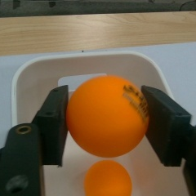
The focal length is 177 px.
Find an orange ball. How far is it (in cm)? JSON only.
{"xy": [106, 115], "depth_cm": 8.0}
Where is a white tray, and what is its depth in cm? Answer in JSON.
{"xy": [20, 73], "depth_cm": 10.9}
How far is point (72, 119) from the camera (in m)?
0.09
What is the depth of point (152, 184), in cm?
14.4
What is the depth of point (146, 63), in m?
0.13
